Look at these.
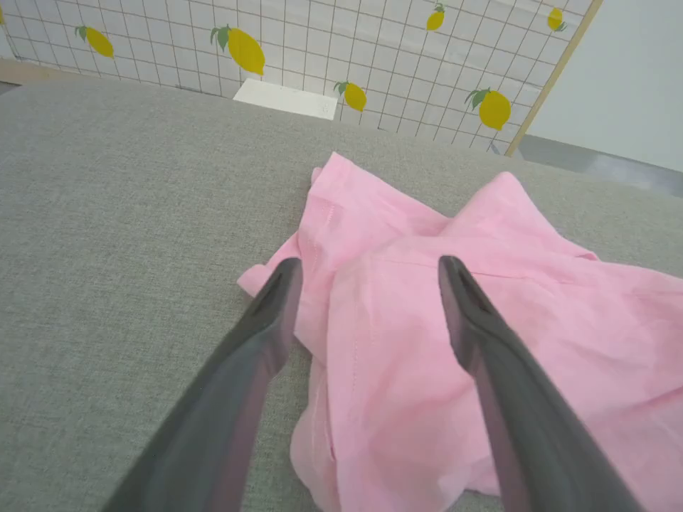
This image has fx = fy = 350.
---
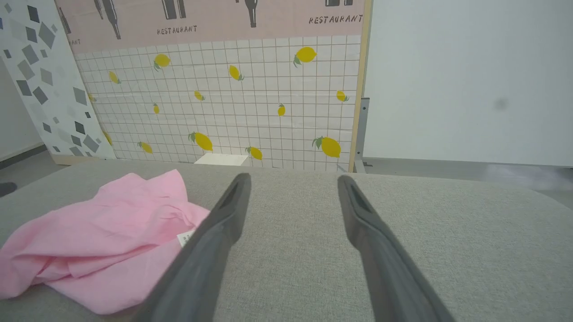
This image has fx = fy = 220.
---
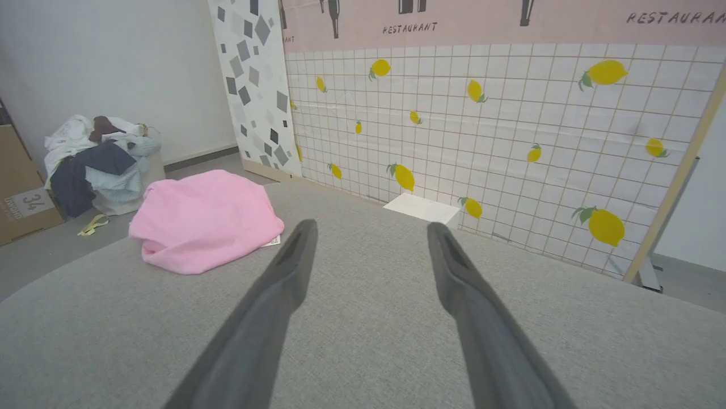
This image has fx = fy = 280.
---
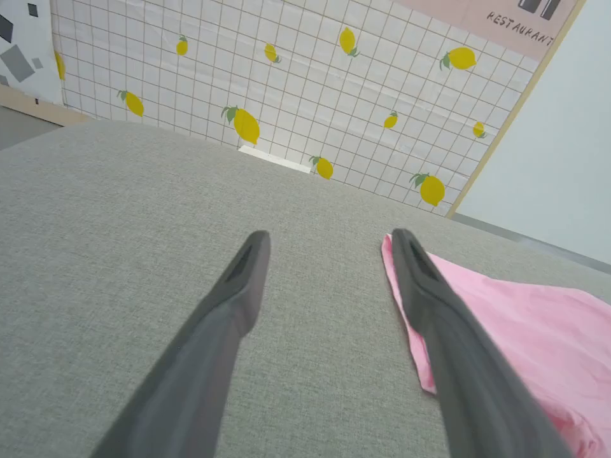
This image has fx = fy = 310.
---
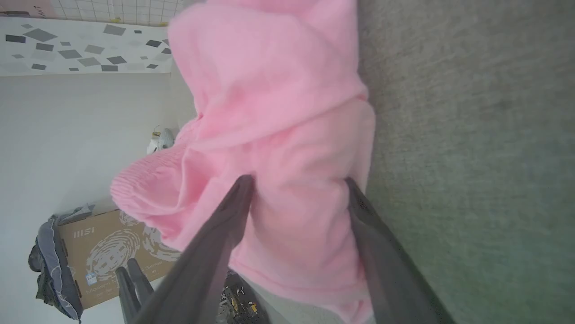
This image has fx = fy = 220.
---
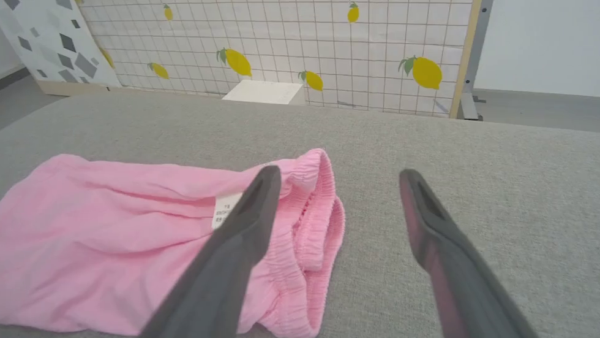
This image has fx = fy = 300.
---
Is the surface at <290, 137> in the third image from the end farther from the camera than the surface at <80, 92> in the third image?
No.
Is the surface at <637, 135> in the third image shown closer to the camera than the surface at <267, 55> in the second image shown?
Yes.
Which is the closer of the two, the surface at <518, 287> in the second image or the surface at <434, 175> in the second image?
surface at <518, 287> in the second image
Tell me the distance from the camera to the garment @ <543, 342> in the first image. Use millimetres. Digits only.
160
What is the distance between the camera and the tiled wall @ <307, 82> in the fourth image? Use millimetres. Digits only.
817
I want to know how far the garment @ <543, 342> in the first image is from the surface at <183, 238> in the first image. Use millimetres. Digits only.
214
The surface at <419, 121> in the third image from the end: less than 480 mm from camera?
No.
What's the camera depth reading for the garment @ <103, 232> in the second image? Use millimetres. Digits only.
226
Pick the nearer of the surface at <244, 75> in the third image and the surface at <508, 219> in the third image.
surface at <508, 219> in the third image
